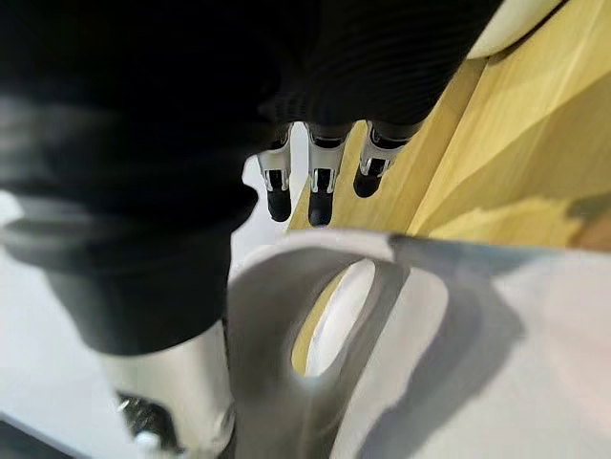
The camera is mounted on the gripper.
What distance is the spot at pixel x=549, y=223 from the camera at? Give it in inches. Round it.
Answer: 3 inches
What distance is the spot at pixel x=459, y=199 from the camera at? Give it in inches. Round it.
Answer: 5 inches
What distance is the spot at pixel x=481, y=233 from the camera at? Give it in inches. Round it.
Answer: 4 inches
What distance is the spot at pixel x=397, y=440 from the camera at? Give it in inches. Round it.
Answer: 3 inches
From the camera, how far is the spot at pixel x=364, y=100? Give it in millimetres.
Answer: 66 millimetres
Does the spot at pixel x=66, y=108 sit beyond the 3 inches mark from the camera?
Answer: no
